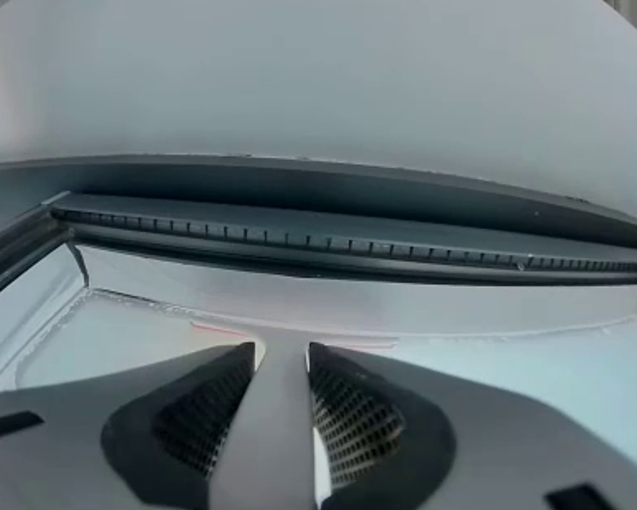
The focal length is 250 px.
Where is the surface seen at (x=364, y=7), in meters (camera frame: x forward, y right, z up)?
(0.145, 0.046, 0.198)

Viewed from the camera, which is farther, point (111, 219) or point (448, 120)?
point (448, 120)

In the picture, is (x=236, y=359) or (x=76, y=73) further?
(x=76, y=73)

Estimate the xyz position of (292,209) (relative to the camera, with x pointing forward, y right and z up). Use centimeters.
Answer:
(19.4, -2.1, 3.6)

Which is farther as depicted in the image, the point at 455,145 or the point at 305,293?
the point at 455,145

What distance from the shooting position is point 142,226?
0.162 meters

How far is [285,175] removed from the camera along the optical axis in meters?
0.188

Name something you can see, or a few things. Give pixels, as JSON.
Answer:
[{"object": "grey handle", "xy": [269, 448]}]

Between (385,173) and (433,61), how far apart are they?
108 mm

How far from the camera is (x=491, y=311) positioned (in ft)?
0.624

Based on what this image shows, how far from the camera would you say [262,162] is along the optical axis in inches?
8.01

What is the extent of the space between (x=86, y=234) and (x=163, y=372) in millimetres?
186

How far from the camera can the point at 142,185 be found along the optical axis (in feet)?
0.623

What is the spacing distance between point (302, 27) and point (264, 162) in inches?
4.82

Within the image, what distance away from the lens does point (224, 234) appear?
0.542ft

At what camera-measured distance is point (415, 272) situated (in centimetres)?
17.4

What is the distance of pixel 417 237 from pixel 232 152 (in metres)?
0.177

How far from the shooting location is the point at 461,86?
17.7 centimetres
